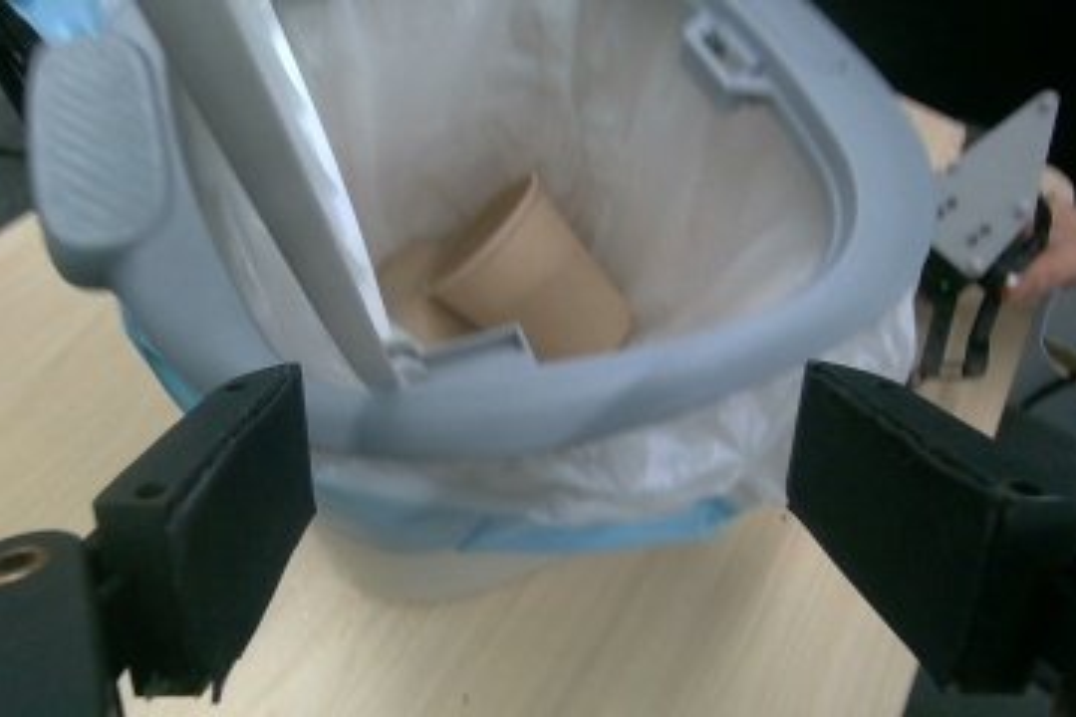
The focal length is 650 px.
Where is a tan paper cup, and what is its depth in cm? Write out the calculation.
Position in the image: (521, 276)
Endpoints: (481, 326), (585, 251)
Apparent size = sqrt((585 - 481)^2 + (326 - 251)^2) = 128 px
Physical size ≈ 6.1 cm
Distance from the camera = focal length * physical size / apparent size = 650 * 6.1 / 128 = 31.0 cm
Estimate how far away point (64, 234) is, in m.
0.129
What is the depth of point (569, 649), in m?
0.331
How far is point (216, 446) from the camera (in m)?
0.072
